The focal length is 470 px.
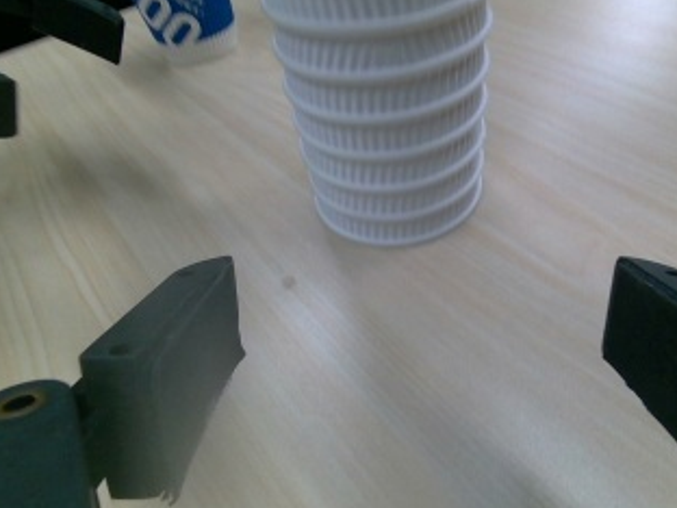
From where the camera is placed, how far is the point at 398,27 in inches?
5.23

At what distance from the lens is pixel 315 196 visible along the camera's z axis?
0.693ft

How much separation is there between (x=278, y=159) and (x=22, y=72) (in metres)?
0.285

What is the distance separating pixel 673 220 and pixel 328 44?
0.502ft

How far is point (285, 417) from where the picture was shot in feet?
0.510

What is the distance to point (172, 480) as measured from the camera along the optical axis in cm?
7.2

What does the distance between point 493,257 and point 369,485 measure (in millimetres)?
97

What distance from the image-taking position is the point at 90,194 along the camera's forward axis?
0.265 metres

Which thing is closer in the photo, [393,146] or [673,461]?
[673,461]

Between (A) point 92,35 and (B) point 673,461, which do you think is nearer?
(B) point 673,461

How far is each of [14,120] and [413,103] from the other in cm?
13.8

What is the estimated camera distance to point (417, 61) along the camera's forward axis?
0.466 ft

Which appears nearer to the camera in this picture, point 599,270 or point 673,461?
point 673,461

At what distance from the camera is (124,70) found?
0.374 metres

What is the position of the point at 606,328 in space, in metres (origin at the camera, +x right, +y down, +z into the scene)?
(0.055, 0.016, 0.093)

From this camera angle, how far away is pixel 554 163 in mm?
216

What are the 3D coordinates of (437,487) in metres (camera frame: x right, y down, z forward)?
(0.028, 0.067, 0.132)

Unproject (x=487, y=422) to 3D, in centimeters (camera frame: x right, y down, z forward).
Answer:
(4.6, 5.2, 14.2)

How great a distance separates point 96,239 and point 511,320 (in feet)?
0.635

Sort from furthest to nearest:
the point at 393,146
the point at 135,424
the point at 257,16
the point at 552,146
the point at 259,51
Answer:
the point at 257,16, the point at 259,51, the point at 552,146, the point at 393,146, the point at 135,424

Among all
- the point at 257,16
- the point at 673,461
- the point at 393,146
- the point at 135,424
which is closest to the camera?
the point at 135,424

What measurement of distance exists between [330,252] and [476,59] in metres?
0.094

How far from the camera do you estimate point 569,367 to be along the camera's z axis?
0.148m
